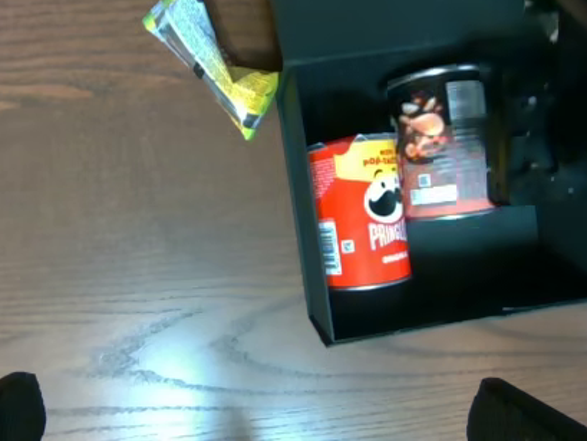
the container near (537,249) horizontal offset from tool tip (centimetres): right 23.3
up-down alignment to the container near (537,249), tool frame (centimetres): down 10.6
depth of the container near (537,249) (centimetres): 38.0
